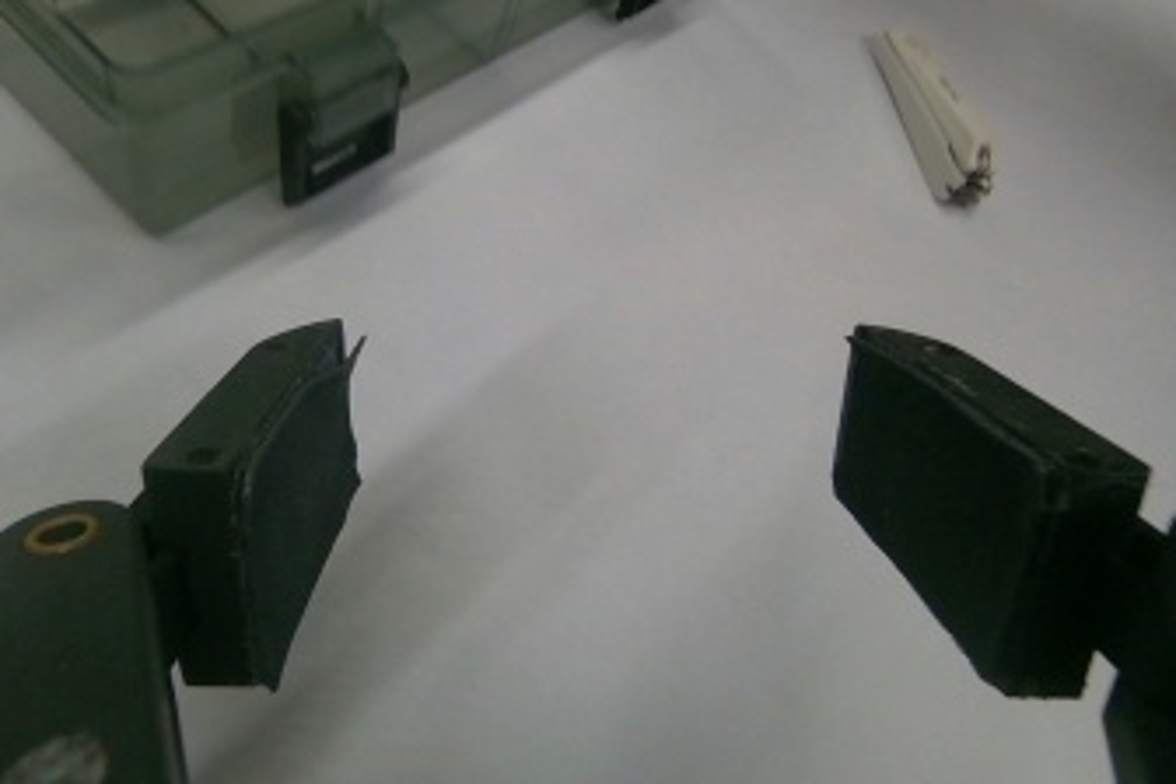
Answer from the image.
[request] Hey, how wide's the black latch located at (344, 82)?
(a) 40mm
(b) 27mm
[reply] b
